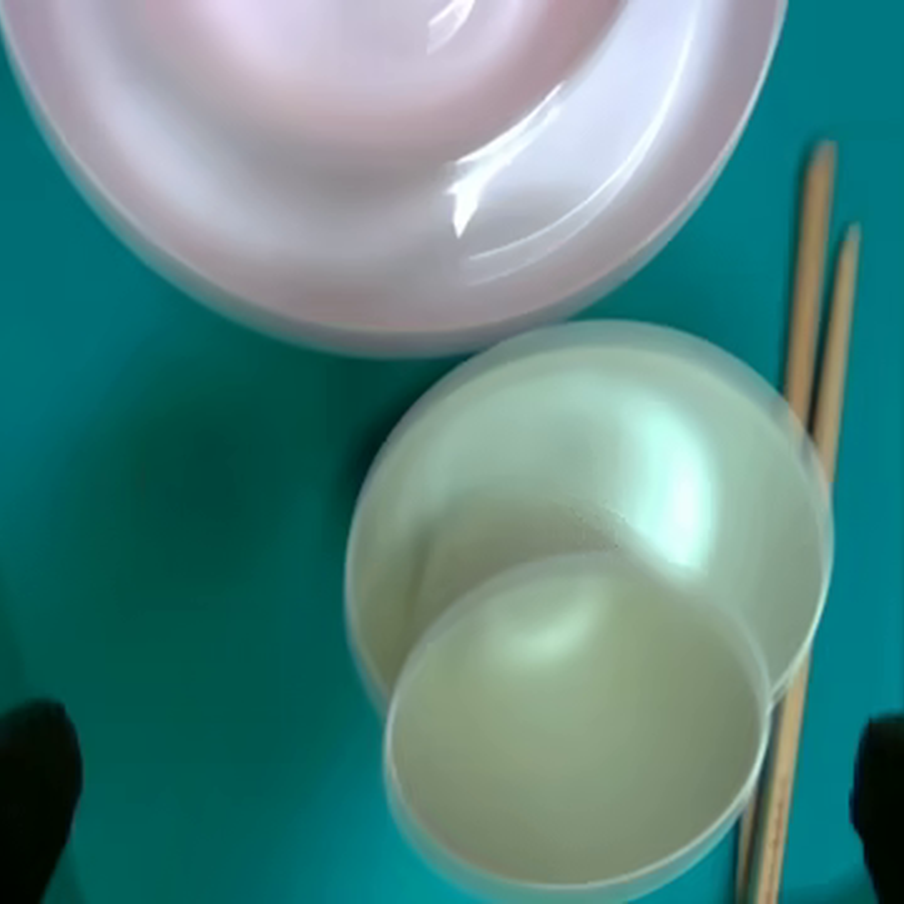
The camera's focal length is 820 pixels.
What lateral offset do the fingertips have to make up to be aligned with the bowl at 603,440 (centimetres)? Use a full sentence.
The side offset from the fingertips to the bowl at 603,440 works out to 3.5 cm to the right.
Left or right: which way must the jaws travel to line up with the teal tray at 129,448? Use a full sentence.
With the gripper as reference, the teal tray at 129,448 sits to the left.
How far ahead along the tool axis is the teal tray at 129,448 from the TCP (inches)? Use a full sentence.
Along where the gripper points, the separation between its tips and the teal tray at 129,448 is 5.3 in.
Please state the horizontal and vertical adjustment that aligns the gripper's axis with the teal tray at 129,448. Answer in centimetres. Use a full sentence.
In the end effector's frame, pointing the fingers straight at the teal tray at 129,448 calls for a shift of 9.5 cm to the left and 2.7 cm down.
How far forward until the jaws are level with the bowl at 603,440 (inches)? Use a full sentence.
The along-axis distance from the fingertips to the bowl at 603,440 works out to 4.7 in.
